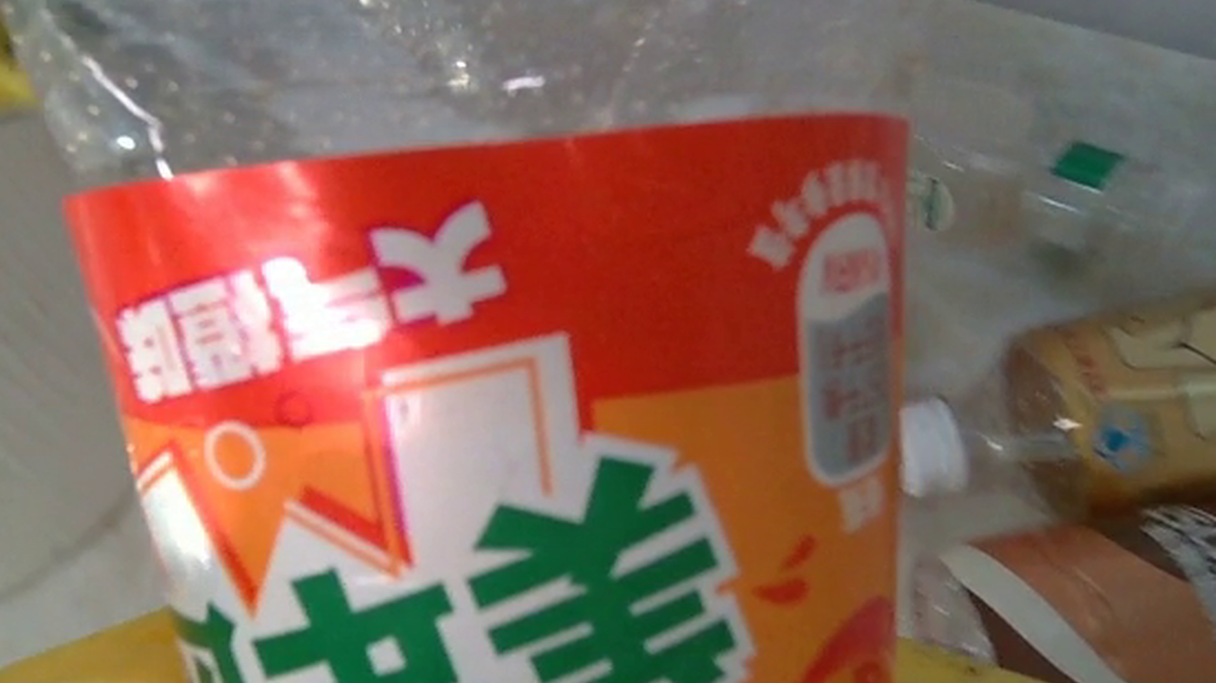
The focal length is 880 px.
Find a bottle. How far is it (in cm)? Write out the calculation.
Location: (1095, 411)
Edges: (1046, 328), (1085, 512)
Apparent size = sqrt((1085 - 1046)^2 + (512 - 328)^2) = 188 px
True size: about 5.8 cm
Distance from the camera = focal length * true size / apparent size = 880 * 5.8 / 188 = 27.1 cm
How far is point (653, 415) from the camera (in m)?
0.05
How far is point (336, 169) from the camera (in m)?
0.04
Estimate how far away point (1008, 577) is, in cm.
23.1
